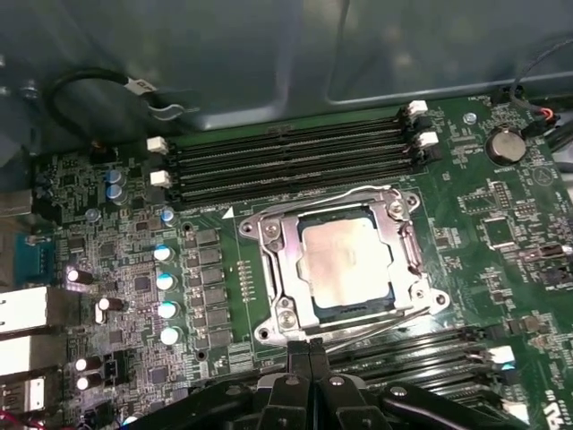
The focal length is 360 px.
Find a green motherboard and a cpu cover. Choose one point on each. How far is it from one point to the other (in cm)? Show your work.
Green motherboard: pixel (483, 192), depth ≈ 20.6 cm
Cpu cover: pixel (285, 269), depth ≈ 18.3 cm
Offset across the image ≈ 12.3 cm
Depth offset = 20.6 - 18.3 = 2.3 cm
Straight-line distance = sqrt(offset across the image^2 + depth offset^2) = sqrt(12.3^2 + 2.3^2) = 12.5 cm
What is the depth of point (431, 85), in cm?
21.1
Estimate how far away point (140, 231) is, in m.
0.19
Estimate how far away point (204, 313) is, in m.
0.18
